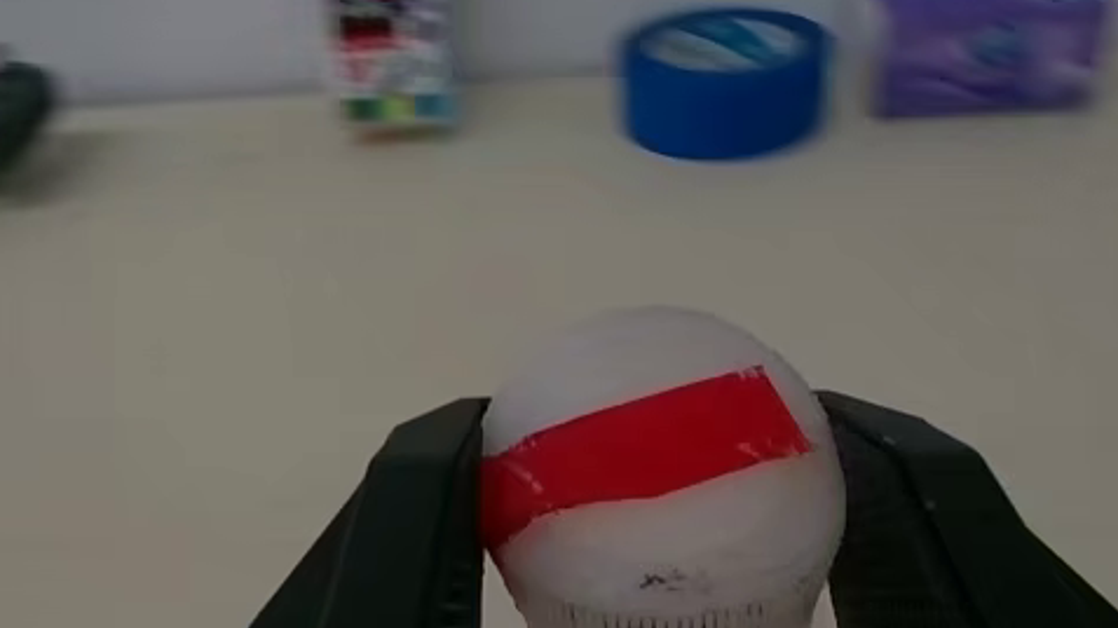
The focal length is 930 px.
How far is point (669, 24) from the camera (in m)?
0.54
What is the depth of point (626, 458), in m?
0.08
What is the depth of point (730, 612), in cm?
7.5
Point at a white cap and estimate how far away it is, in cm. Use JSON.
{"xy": [662, 509], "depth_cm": 7.5}
